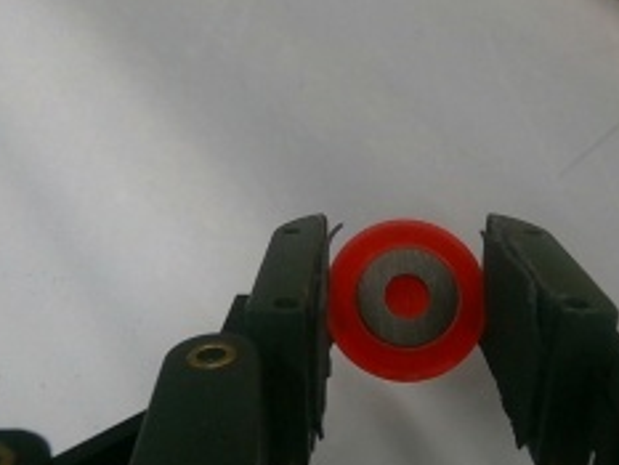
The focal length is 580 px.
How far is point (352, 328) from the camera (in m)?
0.090
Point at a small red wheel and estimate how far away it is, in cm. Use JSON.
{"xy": [405, 275], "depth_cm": 9.0}
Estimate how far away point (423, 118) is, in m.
0.177
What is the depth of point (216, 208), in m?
0.161
